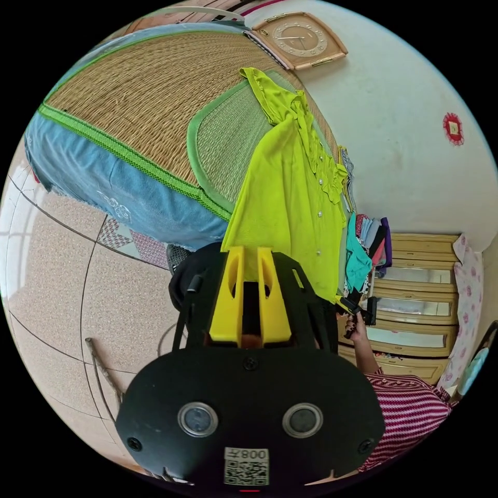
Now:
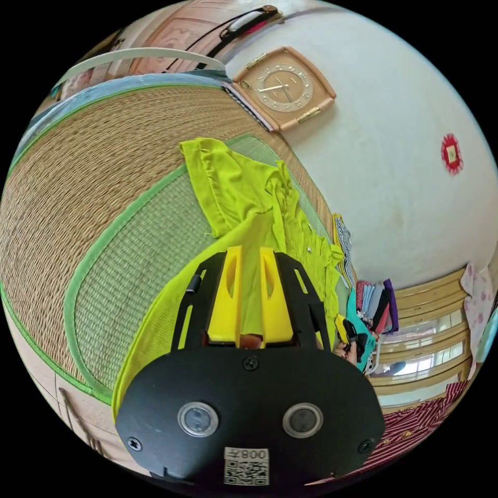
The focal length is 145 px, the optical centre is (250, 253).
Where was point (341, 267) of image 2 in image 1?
[345, 188]
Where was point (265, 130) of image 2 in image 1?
[282, 68]
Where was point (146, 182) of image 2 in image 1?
[227, 84]
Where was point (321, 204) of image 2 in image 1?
[329, 133]
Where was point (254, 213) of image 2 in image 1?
[290, 117]
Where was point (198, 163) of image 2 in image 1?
[254, 81]
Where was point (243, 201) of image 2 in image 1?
[283, 108]
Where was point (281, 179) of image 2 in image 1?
[302, 102]
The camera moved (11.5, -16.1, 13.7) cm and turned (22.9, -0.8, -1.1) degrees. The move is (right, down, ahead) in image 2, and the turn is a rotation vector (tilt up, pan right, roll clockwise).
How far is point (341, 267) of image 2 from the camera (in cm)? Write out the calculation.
In image 1: (345, 188)
Lens distortion: too large to triangulate
Depth by eye ≈ 74.6 cm
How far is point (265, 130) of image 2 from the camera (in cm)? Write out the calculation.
In image 1: (282, 68)
Lens distortion: too large to triangulate
Depth by eye ≈ 52.3 cm
